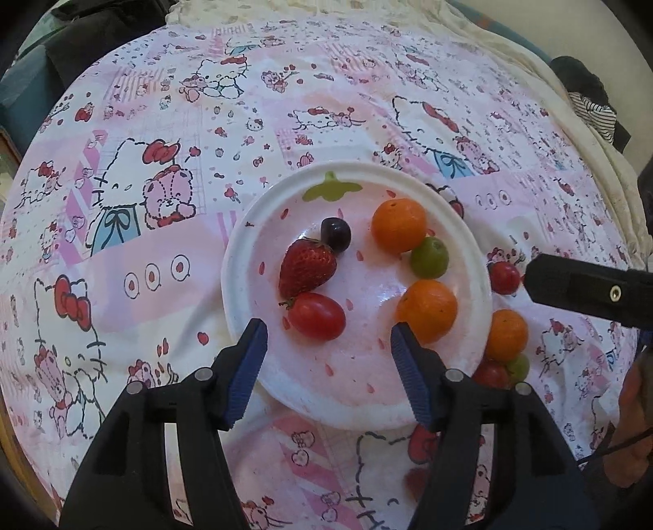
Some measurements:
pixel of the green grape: (429, 258)
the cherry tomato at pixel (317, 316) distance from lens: 6 in
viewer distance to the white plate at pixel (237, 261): 6 in
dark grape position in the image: (336, 233)
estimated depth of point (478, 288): 7 in
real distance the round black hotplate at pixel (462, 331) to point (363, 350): Round black hotplate not found
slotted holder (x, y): Not in view
